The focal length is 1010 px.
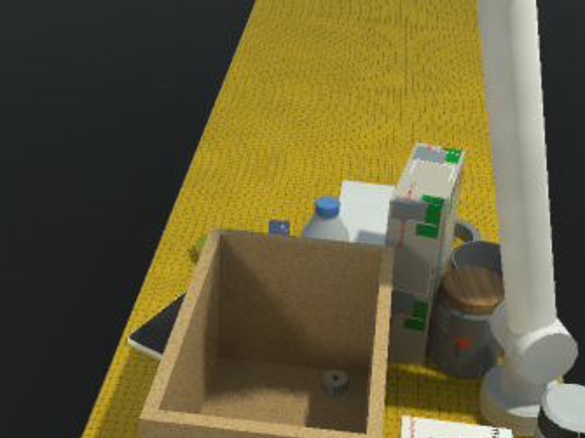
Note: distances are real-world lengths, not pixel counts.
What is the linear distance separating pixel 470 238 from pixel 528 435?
1.224 ft

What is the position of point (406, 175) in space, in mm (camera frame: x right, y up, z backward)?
(129, 49, -1142)

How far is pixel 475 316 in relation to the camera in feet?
3.701

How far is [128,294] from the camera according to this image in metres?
2.581

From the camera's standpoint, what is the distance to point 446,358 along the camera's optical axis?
45.99 inches

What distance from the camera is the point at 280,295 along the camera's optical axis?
1.130 m

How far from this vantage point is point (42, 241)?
2.761 metres

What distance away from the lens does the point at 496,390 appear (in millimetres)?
1111

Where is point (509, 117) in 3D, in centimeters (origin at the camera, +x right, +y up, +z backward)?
(19.5, 9.1, -90.0)

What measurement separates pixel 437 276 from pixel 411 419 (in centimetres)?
20.3

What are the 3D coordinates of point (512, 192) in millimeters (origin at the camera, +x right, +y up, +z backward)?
(208, 24, -949)

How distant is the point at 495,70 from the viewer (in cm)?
87.9

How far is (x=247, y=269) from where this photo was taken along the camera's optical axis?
1.118m

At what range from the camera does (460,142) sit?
169.0cm
